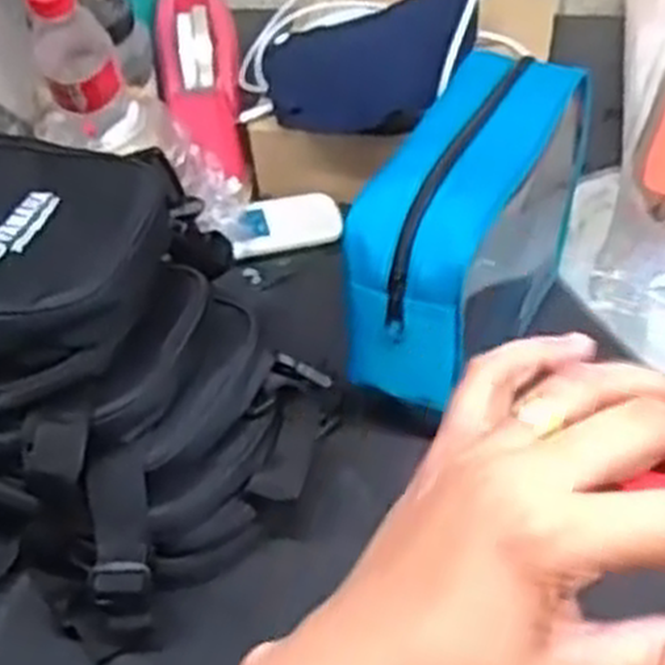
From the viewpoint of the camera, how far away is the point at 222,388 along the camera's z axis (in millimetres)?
583

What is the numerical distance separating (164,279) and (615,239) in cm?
31.4

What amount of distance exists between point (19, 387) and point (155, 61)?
1.471 ft

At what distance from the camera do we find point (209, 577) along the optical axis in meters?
0.585

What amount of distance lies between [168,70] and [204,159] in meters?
0.107

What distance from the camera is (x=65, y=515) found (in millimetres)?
548

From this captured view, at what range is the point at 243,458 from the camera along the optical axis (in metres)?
0.595

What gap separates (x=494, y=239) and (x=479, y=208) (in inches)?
8.73

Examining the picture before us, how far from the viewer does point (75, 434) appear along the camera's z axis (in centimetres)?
52.5

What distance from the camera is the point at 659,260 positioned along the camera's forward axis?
699 millimetres

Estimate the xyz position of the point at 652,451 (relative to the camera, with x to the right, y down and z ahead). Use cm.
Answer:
(8.3, 3.1, 25.8)

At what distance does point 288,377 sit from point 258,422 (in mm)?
34

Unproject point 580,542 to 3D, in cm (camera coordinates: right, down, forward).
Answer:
(6.1, 5.2, 24.2)

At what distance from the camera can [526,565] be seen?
243mm

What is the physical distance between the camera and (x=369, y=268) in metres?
0.602

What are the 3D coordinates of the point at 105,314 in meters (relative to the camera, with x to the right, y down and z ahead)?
(-0.120, -0.008, 0.540)

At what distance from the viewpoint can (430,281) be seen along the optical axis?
590 mm

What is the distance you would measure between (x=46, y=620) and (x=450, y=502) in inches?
15.86
